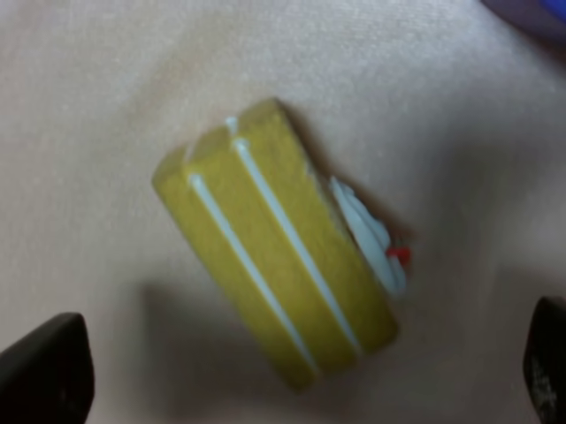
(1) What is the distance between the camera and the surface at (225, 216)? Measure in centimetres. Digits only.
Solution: 12.1
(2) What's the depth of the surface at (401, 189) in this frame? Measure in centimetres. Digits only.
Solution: 15.0
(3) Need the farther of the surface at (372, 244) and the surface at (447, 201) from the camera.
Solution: surface at (447, 201)
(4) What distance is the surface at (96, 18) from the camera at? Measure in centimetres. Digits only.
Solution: 13.1
